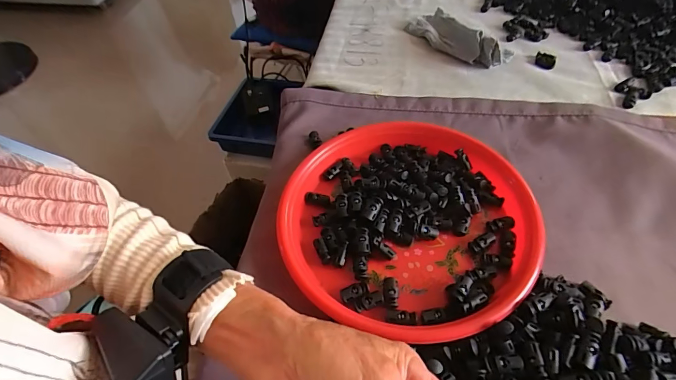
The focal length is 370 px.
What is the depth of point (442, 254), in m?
0.37
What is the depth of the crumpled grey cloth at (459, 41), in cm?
59.4
